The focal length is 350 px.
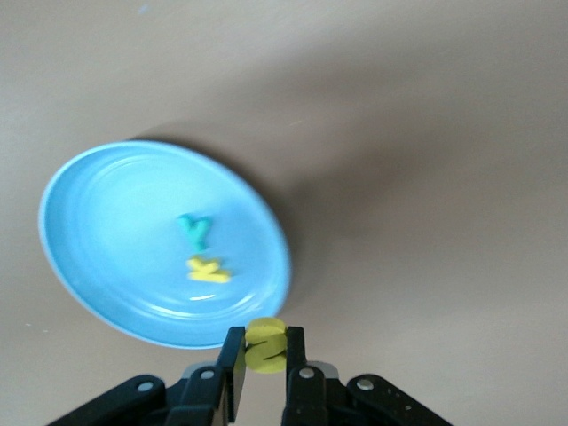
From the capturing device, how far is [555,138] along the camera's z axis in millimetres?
226

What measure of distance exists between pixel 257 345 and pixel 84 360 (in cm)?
32.7

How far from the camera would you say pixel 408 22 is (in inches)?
7.96

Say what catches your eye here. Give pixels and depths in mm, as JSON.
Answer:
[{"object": "blue plate", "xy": [107, 221], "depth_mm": 280}]

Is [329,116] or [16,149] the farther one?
[16,149]

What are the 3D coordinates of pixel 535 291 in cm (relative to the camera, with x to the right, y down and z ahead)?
(20.8, 6.2, 28.5)

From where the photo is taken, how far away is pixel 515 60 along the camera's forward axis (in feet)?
0.678

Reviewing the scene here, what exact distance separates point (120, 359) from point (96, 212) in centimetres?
19.6

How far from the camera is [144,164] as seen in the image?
0.823 ft

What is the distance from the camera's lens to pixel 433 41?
206 millimetres

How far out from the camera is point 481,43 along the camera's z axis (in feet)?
0.668

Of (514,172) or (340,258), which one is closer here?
(514,172)

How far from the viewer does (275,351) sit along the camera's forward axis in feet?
0.533

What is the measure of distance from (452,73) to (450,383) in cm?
30.0

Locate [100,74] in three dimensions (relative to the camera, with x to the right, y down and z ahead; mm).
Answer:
(-127, -98, 233)

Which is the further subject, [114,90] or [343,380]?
[343,380]

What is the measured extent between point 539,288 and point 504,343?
0.067m

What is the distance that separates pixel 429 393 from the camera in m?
0.357
